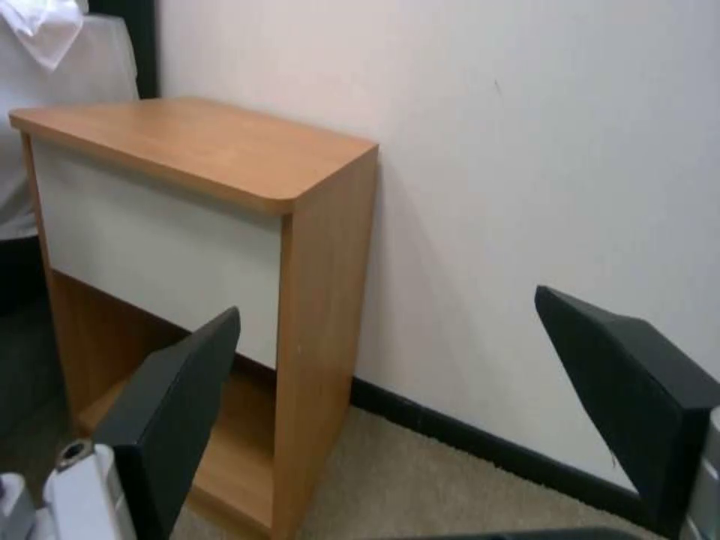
distance from camera to the table at pixel 195,142:
46 cm
distance from camera to the spot at pixel 169,169:
37 cm
distance from camera to the spot at pixel 586,32:
52 cm
distance from camera to the spot at pixel 490,478:
72 cm
distance from camera to the spot at pixel 277,217:
37 cm
distance from camera to the spot at pixel 323,499:
65 cm
